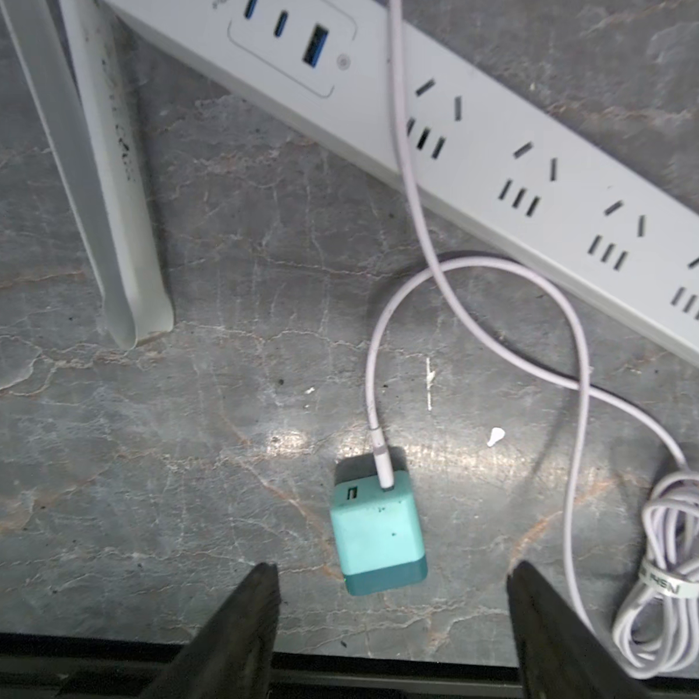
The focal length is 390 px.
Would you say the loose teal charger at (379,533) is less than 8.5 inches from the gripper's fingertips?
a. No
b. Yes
b
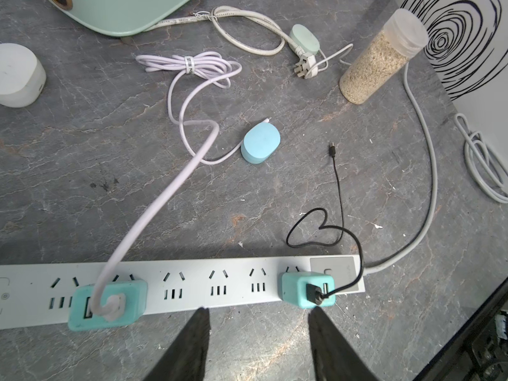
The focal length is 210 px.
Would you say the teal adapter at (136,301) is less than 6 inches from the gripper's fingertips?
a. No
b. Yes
b
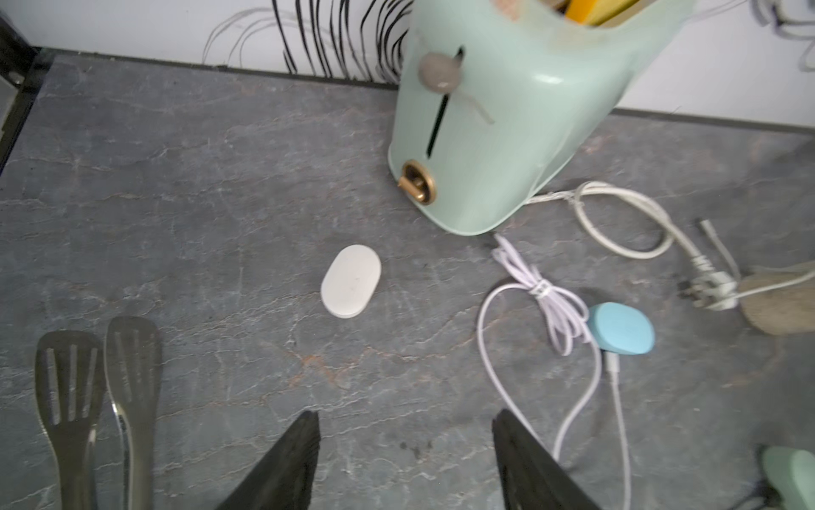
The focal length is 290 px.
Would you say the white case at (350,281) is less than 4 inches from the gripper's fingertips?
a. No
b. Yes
a
